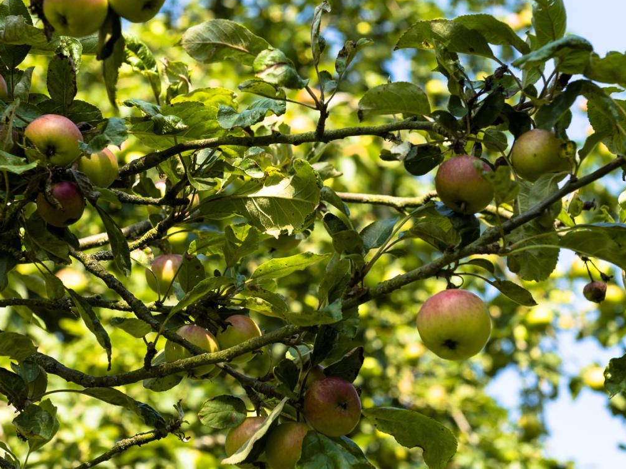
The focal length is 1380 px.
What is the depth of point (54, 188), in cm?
114.6
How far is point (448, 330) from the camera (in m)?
1.218
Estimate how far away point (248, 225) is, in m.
1.280
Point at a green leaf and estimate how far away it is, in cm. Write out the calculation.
Position in the image: (417, 433)
Edge pixels: (365, 409), (453, 453)
Size in pixels = √((453 - 365)² + (453 - 409)²) = 98 px
Physical size ≈ 8.7 cm
Distance from the camera = focal length · physical size / size in pixels = 1380 · 8.7 / 98 = 122.5 cm
